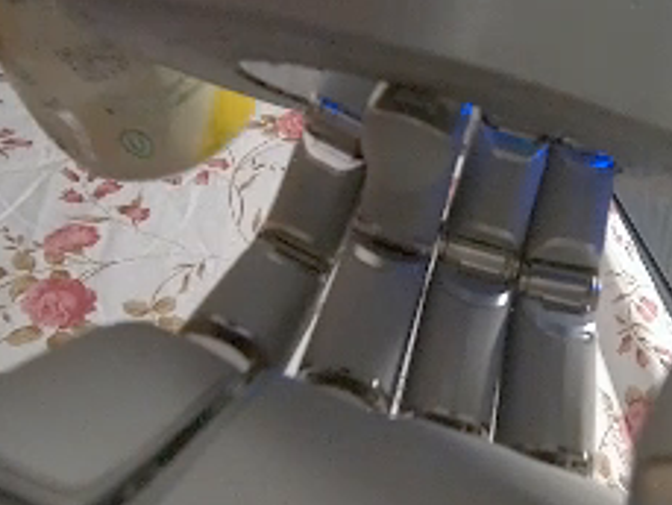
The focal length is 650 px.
Which one is deeper in the image, the surface at 406,253 or the surface at 632,30? Answer: the surface at 406,253
Going by depth from the camera, is the surface at 230,503 the nearer one relative to the surface at 10,292? Yes or no? Answer: yes
Measure the surface at 230,503 to the surface at 10,292, straight line. I need it in cm. Roughly is fine. Answer: around 54 cm
In this picture, how far from the camera is the surface at 118,248, in cm? Roughly is fine. Answer: around 61 cm
how far between the surface at 118,248 and the surface at 632,30
I need it in cm. Roughly is fine. Answer: around 57 cm
Along the viewing direction, how far away is the surface at 529,13, in cm? Roughly is fine. Answer: around 7 cm
